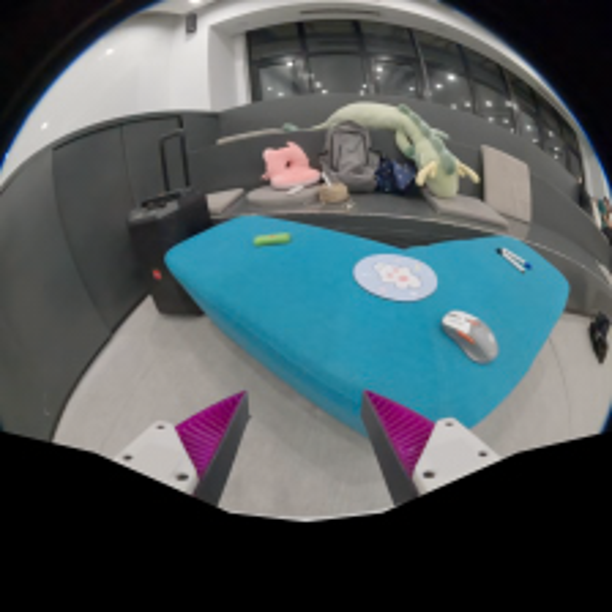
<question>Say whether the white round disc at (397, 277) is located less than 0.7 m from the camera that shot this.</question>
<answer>yes</answer>
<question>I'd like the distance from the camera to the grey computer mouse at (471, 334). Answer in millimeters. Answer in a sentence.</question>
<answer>The distance from the camera to the grey computer mouse at (471, 334) is 328 mm.</answer>
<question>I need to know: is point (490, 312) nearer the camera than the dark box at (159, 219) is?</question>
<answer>yes</answer>
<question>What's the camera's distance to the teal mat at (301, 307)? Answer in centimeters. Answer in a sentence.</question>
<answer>The teal mat at (301, 307) appears at a camera distance of 47.1 cm.</answer>
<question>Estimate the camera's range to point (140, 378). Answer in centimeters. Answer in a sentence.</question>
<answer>The estimated depth of point (140, 378) from the camera is 81.9 cm.</answer>
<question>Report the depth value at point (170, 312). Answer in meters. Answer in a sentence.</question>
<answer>The distance between the lens and point (170, 312) is 1.078 m.</answer>
